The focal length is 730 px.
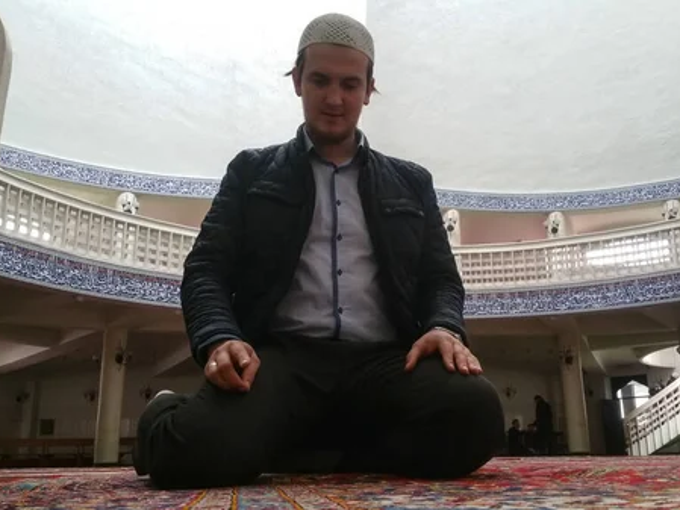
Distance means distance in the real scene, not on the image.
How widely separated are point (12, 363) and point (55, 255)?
4.28 metres

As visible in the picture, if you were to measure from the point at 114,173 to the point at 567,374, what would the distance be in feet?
21.2

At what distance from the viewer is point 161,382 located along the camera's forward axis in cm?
1145

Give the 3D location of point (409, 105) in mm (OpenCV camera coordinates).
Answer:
(1106, -2376, 11566)

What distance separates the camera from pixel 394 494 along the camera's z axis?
3.79ft

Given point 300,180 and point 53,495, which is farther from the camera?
point 300,180

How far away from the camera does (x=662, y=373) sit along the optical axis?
12.7 metres

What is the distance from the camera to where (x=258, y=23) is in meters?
11.8

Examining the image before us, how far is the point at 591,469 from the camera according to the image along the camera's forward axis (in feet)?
6.59

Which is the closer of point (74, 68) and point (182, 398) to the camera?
point (182, 398)

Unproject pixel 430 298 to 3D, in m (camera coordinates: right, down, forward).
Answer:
(0.23, 0.11, 1.83)

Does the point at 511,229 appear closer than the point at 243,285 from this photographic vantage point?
No

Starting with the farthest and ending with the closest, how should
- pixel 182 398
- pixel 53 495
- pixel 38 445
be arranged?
1. pixel 38 445
2. pixel 182 398
3. pixel 53 495

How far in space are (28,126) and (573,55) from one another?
781 centimetres

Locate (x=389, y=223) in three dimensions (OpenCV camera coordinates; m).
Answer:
(0.12, -0.08, 1.80)

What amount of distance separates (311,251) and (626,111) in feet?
32.6

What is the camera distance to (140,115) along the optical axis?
417 inches

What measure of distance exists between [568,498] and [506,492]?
153 millimetres

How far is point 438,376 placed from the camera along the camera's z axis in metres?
1.52

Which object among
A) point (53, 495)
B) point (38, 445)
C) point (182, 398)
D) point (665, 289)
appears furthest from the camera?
point (38, 445)

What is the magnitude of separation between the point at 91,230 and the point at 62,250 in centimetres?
49

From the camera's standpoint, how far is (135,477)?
2.06 meters

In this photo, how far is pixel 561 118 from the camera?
35.9ft
